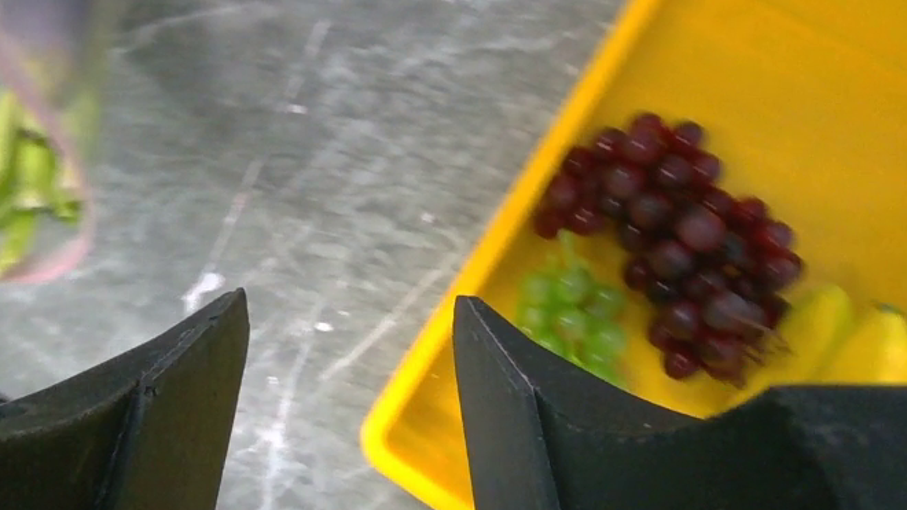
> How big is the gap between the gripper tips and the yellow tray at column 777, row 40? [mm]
361 mm
